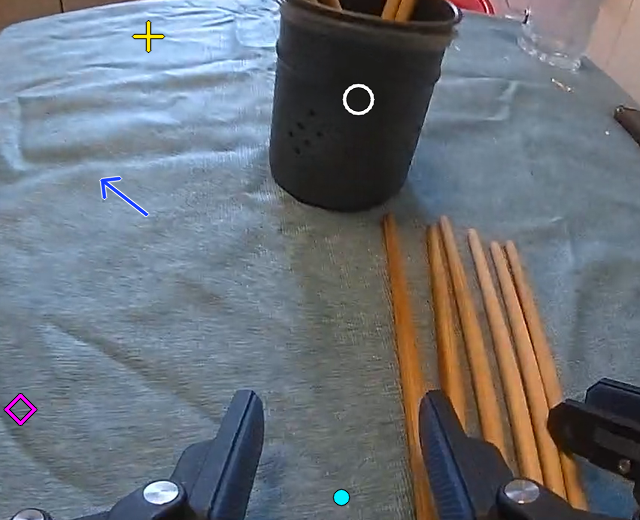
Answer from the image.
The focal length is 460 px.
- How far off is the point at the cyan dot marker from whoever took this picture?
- From the look of it, the point at the cyan dot marker is 5.4 inches from the camera.
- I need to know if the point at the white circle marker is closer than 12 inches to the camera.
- Yes.
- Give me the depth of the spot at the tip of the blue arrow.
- From the look of it, the spot at the tip of the blue arrow is 9.0 inches from the camera.
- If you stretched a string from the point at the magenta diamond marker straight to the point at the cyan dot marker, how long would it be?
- The direct distance between the point at the magenta diamond marker and the point at the cyan dot marker works out to 4.9 inches.
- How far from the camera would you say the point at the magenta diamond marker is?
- The range from the camera to the point at the magenta diamond marker is 5.6 inches.
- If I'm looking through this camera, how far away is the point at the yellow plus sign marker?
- The depth at the point at the yellow plus sign marker is 14.4 inches.
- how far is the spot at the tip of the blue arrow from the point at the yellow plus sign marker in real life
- Measured in 3D, the distance from the point at the yellow plus sign marker to the spot at the tip of the blue arrow is 8.5 inches.
